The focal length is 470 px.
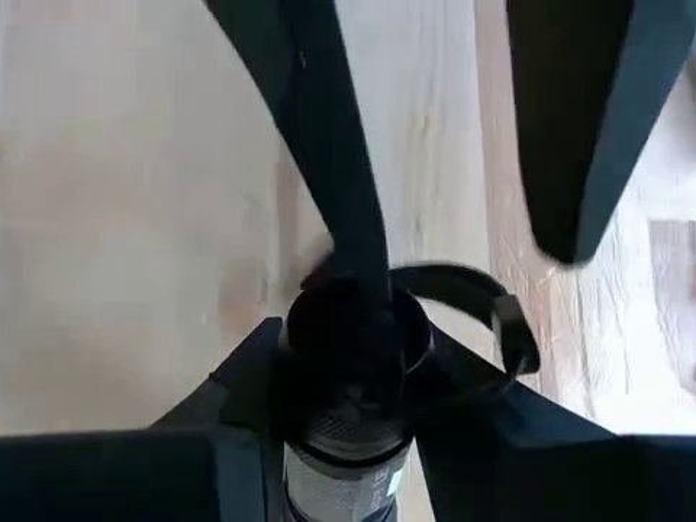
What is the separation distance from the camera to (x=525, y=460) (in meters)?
0.058

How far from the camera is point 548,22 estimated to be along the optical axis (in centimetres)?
8.0

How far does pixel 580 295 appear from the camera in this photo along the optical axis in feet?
0.675

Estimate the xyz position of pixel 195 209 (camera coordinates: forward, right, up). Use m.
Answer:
(0.156, -0.052, 0.018)

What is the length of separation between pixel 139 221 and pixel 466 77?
0.465 ft

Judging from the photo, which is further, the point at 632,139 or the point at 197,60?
the point at 197,60

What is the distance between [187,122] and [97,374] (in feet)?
0.291

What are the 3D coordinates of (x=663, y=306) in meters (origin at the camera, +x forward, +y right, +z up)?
(0.219, 0.140, -0.020)

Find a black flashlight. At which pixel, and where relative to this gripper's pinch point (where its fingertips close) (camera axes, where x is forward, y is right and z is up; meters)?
(348, 380), offset (-0.030, -0.002, -0.001)

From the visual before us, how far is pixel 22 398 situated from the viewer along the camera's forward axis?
0.438 feet

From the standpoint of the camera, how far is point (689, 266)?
0.227 metres

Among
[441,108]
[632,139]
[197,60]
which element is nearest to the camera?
[632,139]

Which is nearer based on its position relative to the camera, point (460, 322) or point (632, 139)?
point (632, 139)

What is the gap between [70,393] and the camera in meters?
0.138

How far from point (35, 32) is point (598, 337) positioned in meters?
0.242

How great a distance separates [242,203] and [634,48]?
122 millimetres

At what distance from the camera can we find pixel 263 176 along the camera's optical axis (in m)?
0.165

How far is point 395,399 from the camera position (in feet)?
0.263
